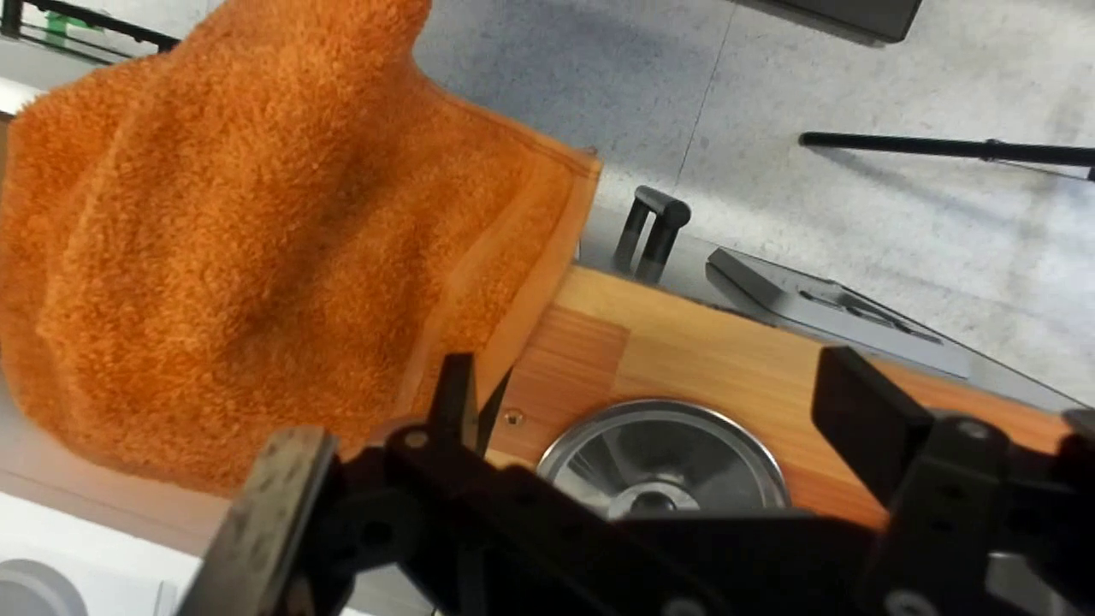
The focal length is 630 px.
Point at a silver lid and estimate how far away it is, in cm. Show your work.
Pixel: (680, 455)
Endpoints: (537, 463), (767, 450)
Size in pixels = √((767 - 537)² + (463 - 450)²) = 230 px
Actual size ≈ 8.5 cm
Depth = focal length × actual size / size in pixels = 630 × 8.5 / 230 = 23.3 cm
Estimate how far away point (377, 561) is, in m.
0.116
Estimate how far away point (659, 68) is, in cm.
73.9
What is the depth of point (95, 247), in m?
0.193
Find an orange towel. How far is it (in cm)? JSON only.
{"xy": [282, 257], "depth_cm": 20.8}
